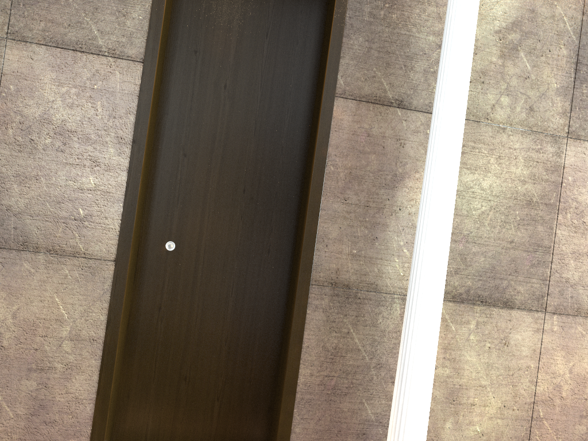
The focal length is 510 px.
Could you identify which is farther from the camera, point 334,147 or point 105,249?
point 334,147

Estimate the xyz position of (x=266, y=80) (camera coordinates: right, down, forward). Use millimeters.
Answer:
(-157, -790, 2877)

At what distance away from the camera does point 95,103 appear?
251 cm

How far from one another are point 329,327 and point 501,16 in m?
1.97

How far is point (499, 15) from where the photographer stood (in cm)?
284

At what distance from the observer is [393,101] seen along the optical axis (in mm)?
2746

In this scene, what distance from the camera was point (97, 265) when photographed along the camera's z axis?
2.52 meters

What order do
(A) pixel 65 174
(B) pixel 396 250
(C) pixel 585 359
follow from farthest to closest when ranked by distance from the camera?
(C) pixel 585 359
(B) pixel 396 250
(A) pixel 65 174

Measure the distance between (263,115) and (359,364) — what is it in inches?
58.0

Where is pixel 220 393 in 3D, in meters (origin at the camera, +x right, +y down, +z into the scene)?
(-0.41, 0.97, 2.85)

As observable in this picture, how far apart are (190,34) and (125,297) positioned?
1.46 m

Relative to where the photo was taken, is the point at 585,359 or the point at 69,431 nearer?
the point at 69,431

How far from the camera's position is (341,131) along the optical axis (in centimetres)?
270

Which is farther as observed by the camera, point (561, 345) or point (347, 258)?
point (561, 345)

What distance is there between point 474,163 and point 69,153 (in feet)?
6.97

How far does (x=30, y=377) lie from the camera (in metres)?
2.48

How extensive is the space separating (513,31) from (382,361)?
1.97 metres

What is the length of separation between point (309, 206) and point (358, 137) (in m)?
0.46

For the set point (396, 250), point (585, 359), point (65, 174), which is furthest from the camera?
point (585, 359)

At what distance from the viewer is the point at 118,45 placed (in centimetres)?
253

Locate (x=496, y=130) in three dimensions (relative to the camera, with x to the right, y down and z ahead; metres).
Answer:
(1.13, -0.50, 2.84)

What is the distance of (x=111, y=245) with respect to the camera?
2.53 meters

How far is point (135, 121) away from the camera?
2.54 metres
